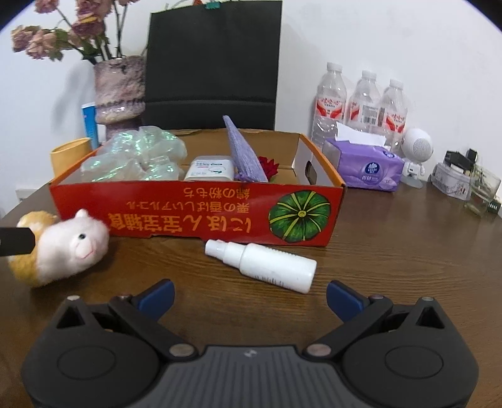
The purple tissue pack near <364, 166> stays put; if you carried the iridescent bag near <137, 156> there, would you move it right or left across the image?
Right.

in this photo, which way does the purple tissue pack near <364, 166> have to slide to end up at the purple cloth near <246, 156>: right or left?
Left.

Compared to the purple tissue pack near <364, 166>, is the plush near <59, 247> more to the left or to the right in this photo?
Left.

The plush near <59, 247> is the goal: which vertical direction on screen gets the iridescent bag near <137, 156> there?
Down.

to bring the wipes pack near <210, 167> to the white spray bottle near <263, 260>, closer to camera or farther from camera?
Closer.

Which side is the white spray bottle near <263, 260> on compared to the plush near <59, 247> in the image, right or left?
Right.

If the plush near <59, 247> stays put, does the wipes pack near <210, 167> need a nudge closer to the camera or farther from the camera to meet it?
Closer.

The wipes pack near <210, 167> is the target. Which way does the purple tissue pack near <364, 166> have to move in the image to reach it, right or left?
Left.

